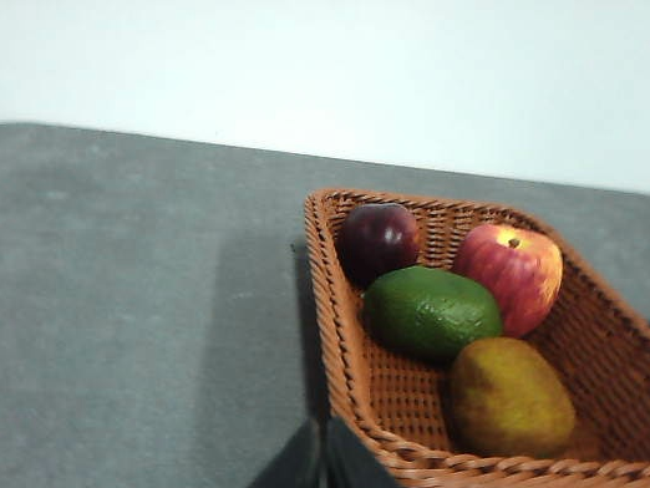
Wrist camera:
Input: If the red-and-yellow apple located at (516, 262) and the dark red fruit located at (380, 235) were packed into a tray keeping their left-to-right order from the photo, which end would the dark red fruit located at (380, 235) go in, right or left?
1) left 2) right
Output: 1
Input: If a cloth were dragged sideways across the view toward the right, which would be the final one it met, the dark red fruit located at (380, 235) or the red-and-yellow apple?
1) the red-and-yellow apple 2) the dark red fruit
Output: 1
